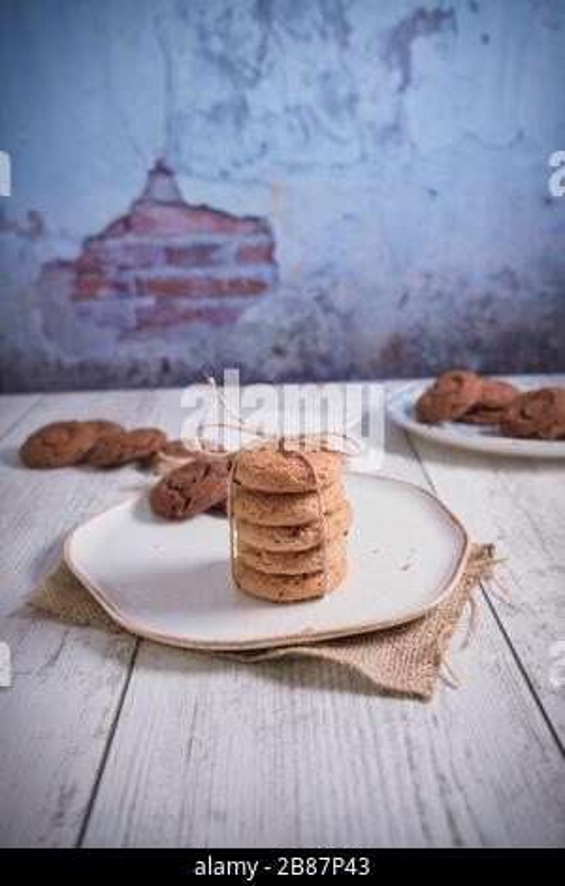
the burlap cloth observed depth - 597 mm
the white ceramic plate at pixel (226, 617) observed depth - 626 mm
object length the white ceramic plate at pixel (226, 617) - 211 mm
